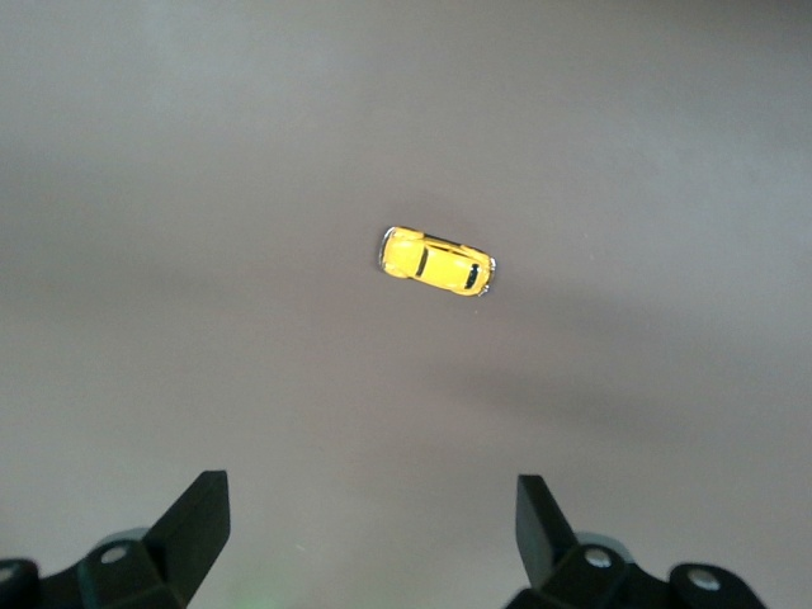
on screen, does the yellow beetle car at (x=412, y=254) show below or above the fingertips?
above
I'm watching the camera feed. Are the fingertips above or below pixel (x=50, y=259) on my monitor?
below
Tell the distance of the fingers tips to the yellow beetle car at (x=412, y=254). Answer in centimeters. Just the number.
32.3
